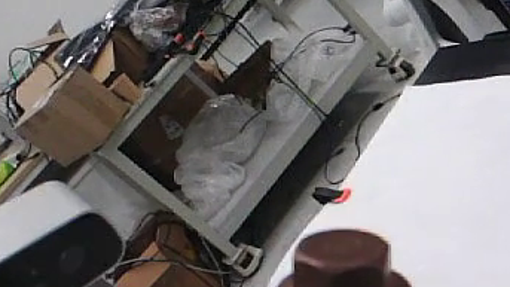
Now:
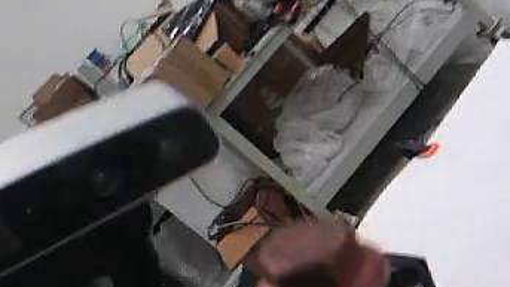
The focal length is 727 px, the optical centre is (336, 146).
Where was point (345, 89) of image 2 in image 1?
[247, 120]
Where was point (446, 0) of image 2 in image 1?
[346, 30]
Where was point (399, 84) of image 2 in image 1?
[301, 114]
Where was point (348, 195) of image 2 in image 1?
[252, 228]
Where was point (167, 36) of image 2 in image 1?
[60, 65]
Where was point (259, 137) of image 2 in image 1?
[158, 169]
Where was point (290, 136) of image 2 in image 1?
[192, 168]
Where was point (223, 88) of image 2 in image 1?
[122, 120]
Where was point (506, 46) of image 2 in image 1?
[413, 93]
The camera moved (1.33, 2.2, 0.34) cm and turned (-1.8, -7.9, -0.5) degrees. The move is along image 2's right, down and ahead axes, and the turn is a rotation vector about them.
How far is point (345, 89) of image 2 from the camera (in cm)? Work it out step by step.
In image 1: (247, 120)
Lens distortion: small
Without the rotation = (247, 120) rotated by (1.8, 7.9, 0.5) degrees = (348, 97)
Parallax in y = 97 - 89 = 8 px, too small to triangulate
Depth ~ 261.1 cm
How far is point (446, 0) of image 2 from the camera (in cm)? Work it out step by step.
In image 1: (346, 30)
Lens distortion: small
Without the rotation = (346, 30) rotated by (1.8, 7.9, 0.5) degrees = (449, 5)
Parallax in y = 5 - 0 = 5 px, too small to triangulate
Depth ~ 252.2 cm
